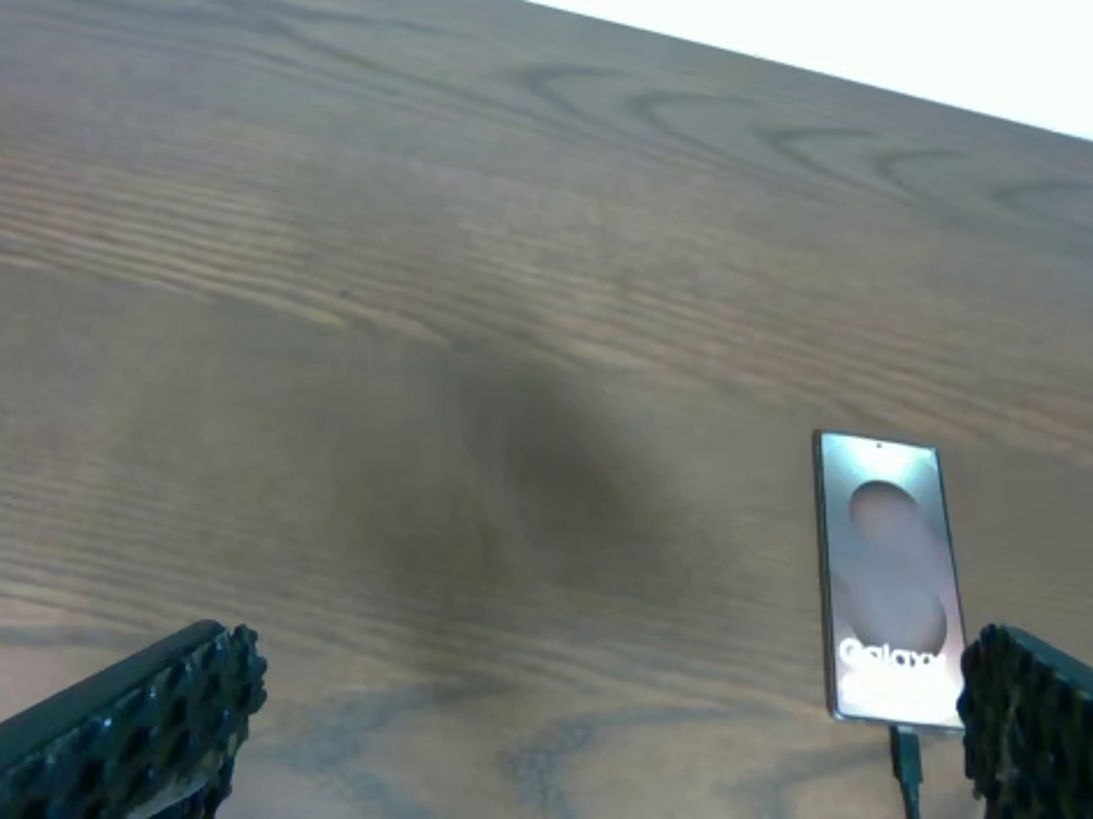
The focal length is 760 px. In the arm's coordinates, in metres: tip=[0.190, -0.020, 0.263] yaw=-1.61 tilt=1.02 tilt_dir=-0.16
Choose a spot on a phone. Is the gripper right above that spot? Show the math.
Phone: at (892, 599)
Spot straight below the gripper: (475, 804)
Gap right in the image ≈ 0.210 m
Gap up in the image ≈ 0.102 m
Image right, in the arm's axes = (cos(yaw), sin(yaw)) = (cos(-1.61), sin(-1.61)) = (-0.039, -0.999)
Image up, in the arm's axes = (-sin(yaw), cos(yaw)) = (0.999, -0.039)
Move = gap right × image right + gap up × image up = 0.210 × (-0.039, -0.999) + 0.102 × (0.999, -0.039) = (0.094, -0.214) m
Goal = tip + move = (0.190, -0.020) + (0.094, -0.214) = (0.284, -0.234) m
Distance to move = √(0.094² + (-0.214)²) = 0.234 m
Lined up (within 0.02 m)? 0.234 ≥ 0.02, so no
